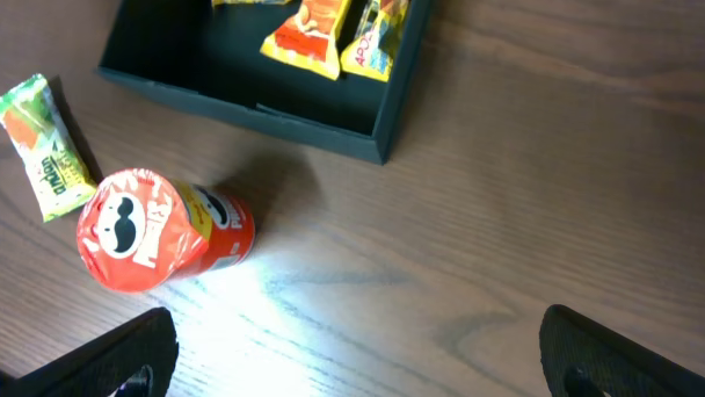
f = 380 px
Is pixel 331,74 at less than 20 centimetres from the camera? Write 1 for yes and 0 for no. 0
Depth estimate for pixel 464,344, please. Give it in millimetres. approx. 279 millimetres
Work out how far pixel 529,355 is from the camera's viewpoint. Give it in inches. approx. 10.7 inches
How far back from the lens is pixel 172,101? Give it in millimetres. approx. 286 millimetres
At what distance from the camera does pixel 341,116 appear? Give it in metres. approx. 0.304 metres
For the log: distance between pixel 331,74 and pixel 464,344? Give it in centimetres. approx. 22.8 centimetres
